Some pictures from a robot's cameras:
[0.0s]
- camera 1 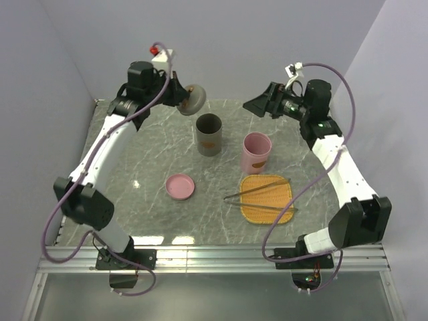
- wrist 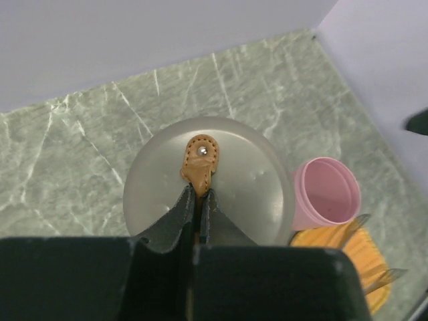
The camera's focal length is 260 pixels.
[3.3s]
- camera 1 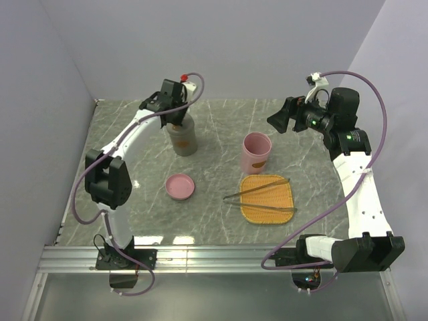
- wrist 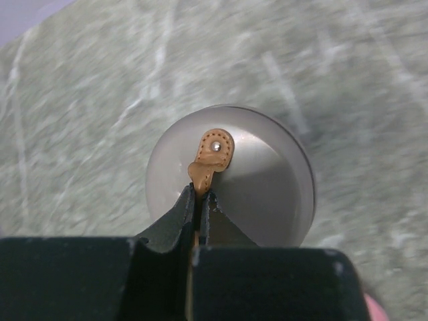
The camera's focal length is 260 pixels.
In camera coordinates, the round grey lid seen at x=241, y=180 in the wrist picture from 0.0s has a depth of 15.0cm.
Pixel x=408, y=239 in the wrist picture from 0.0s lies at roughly 60.7cm from the camera.
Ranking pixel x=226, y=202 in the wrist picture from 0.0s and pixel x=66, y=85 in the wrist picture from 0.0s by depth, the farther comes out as pixel x=66, y=85 in the wrist picture from 0.0s.
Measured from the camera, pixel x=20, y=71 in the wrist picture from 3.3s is 36.8cm away.
